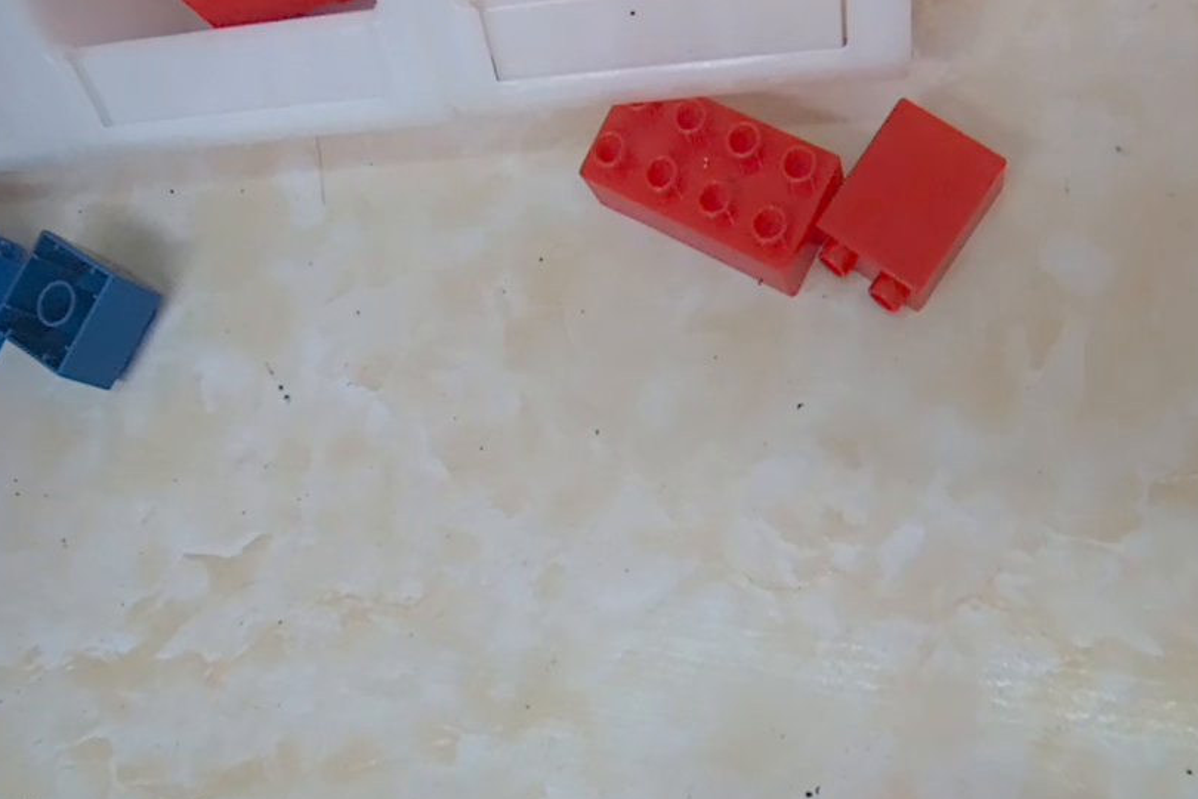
The object referred to as the red block at (716, 181) is roughly 0.061 meters long.
Looking through the camera, the red block at (716, 181) is about 0.254 meters away.
